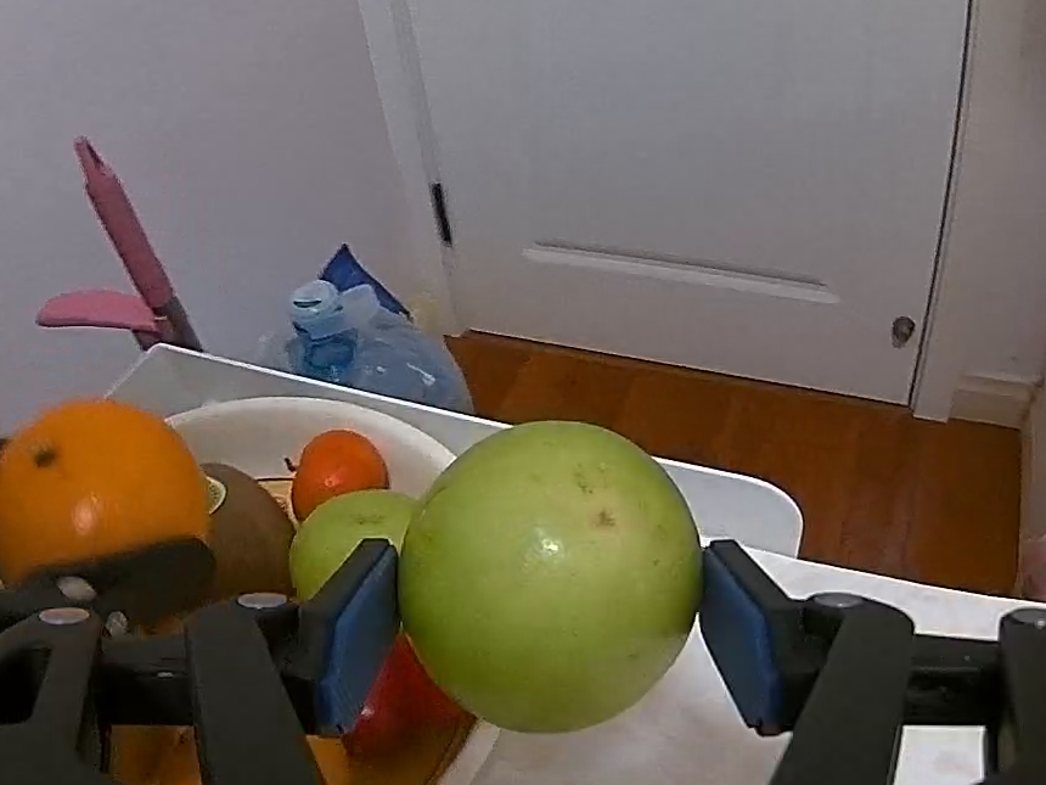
On a slide of this picture viewed from its reverse side, which way from the kiwi is the green apple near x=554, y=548, right or left?
Answer: Left
If the arm must approach the kiwi from the side without crossing over the green apple in the image, should it come from the right or left?
Answer: Left
Suppose someone stood far beyond both objects, looking straight back toward the camera. Which would be farther from them, the green apple or the kiwi?
Answer: The green apple
